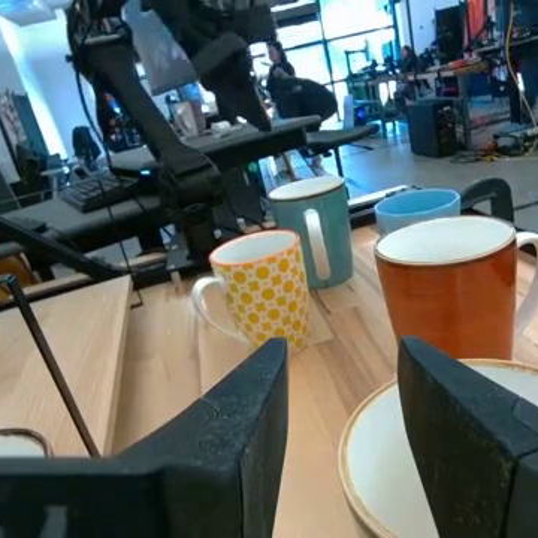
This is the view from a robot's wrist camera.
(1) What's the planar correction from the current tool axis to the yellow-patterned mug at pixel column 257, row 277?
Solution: Left 5.4 cm; down 9.7 cm.
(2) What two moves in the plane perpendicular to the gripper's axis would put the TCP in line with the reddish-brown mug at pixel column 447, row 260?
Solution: Right 7.6 cm; down 4.4 cm.
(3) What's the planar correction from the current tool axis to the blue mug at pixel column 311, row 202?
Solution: Left 0.7 cm; down 6.5 cm.
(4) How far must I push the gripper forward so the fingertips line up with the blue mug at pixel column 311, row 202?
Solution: About 44.4 cm.
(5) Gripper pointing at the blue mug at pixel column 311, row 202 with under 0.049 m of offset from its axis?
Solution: Nope.
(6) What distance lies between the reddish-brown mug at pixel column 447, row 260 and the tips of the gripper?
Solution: About 20.7 cm.
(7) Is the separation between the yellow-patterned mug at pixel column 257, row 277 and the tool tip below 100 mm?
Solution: Nope.
